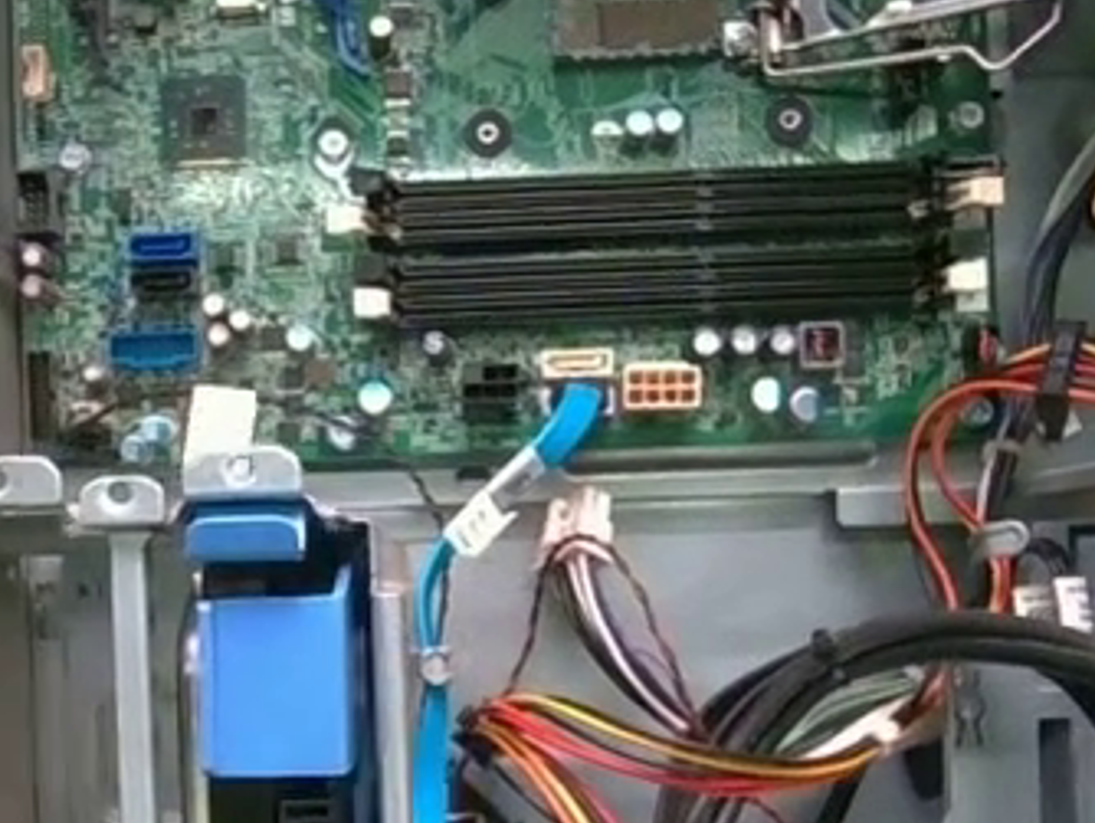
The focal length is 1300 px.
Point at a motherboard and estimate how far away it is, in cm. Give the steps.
Position in the image: (404, 129)
Opposite edges: (18, 126), (991, 126)
Size in the image = 991 - 18 = 973 px
Real size ~ 24.9 cm
Distance = focal length * real size / size in the image = 1300 * 24.9 / 973 = 33.3 cm
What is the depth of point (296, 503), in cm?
19.3
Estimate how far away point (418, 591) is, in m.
0.28
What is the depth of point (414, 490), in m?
0.34
